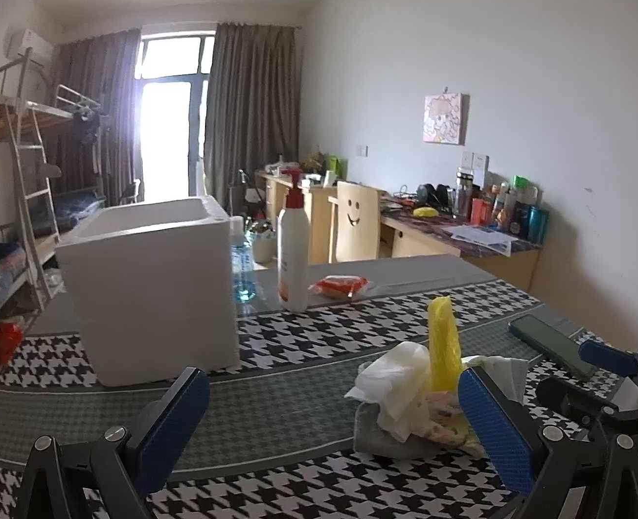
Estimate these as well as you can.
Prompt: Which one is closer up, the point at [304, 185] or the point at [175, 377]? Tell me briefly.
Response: The point at [175, 377] is nearer the lens.

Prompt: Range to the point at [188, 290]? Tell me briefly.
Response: 25.9 centimetres or so.

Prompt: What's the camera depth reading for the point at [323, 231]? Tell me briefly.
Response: About 200.9 centimetres from the camera.

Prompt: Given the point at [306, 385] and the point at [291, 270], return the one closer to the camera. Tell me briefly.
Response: The point at [306, 385] is nearer the lens.

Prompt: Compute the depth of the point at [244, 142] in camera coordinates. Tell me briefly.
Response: I'd estimate 352.3 centimetres.

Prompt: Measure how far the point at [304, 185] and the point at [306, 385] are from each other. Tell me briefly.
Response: roughly 185.2 centimetres

